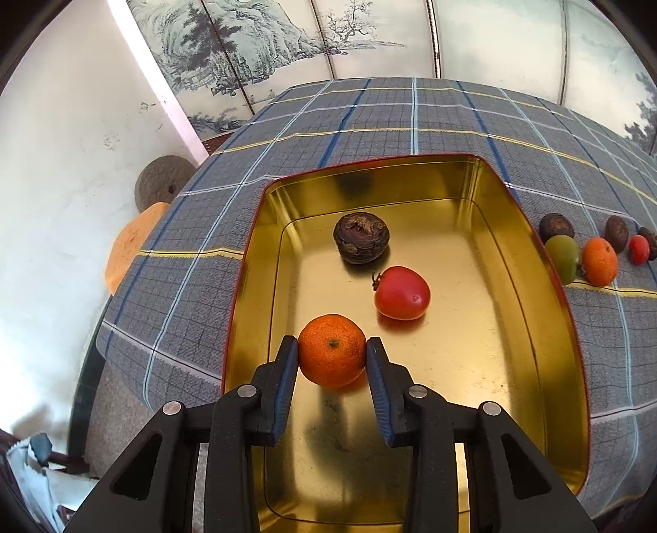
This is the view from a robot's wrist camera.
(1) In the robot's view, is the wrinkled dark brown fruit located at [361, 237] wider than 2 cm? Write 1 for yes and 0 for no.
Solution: 1
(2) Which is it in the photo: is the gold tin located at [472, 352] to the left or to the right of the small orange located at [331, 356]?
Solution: right
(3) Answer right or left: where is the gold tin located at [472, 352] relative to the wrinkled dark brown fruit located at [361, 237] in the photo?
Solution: right
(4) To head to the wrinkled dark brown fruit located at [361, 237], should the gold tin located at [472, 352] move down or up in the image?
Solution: up
